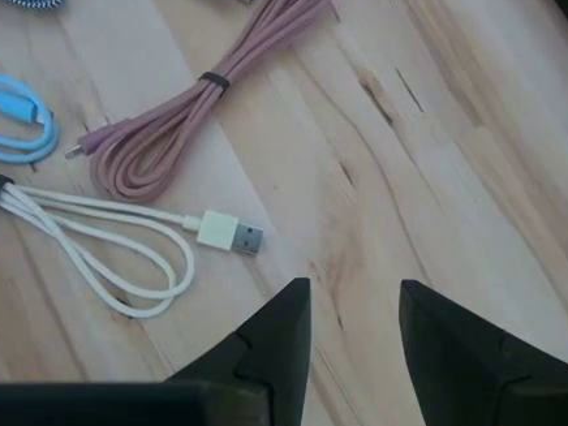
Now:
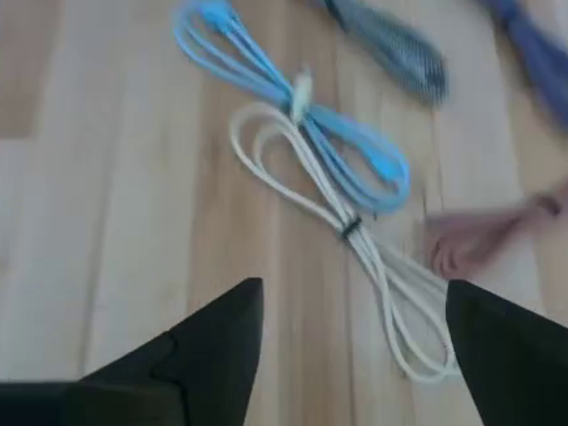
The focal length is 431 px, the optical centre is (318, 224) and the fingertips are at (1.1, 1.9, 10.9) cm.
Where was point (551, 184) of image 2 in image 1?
[222, 57]
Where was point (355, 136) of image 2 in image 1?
out of view
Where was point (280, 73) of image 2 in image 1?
out of view
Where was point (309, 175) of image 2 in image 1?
out of view
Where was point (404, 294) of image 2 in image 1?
[94, 235]
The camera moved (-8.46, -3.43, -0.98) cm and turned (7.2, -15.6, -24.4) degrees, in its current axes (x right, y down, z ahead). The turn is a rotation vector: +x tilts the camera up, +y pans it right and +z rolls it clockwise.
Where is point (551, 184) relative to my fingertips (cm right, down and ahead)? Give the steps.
In image 1: (222, 57)
Lens distortion: small
With the camera's turn undone = (222, 57) rotated by (-7.2, 15.6, 24.4) degrees = (402, 117)
Disparity in x = 402 − 551 = -149 px
Pixels from centre = 402 − 318 = 84 px
Depth = (focal length × move right − pixels from centre × move ahead) ÷ disparity = (431 × (-8.46) − 84 × (-0.98)) ÷ (-149) = (-3646.26 − (-82.32)) ÷ (-149) = -3563.94 ÷ (-149) = 23.9 cm
Right of the camera = (x − centre x) × depth ÷ focal length = (551 − 318) × 23.9 ÷ 431 = 12.9 cm
Down from the camera = (y − centre y) × depth ÷ focal length = (184 − 224) × 23.9 ÷ 431 = -2.2 cm
From the fingertips = (right, down, depth) − fingertips = (12.9, -2.2, 23.9) − (1.1, 1.9, 10.9) = (11.8, -4.1, 13.0) cm
Would closing now pinch that exact spot? no
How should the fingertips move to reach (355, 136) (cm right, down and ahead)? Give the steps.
In image 1: out of view, so can't triangulate
Estimated depth ≈ 22.9 cm
Right of the camera = (x − centre x) × depth ÷ focal length = (355 − 318) × 22.9 ÷ 431 = 2.0 cm
Down from the camera = (y − centre y) × depth ÷ focal length = (136 − 224) × 22.9 ÷ 431 = -4.7 cm
From the fingertips = (right, down, depth) − fingertips = (2.0, -4.7, 22.9) − (1.1, 1.9, 10.9) = (0.9, -6.6, 12.0) cm
Would closing now pinch that exact spot? no
